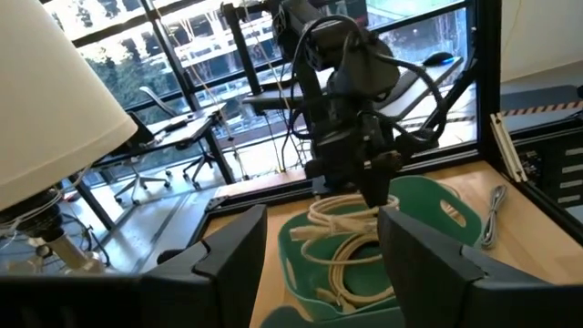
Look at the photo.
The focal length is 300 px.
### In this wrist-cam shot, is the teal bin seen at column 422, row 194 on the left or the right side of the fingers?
right

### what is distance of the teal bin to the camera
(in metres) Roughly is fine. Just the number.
0.50

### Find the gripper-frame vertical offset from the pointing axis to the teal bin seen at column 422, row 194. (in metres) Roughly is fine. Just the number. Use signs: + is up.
-0.16

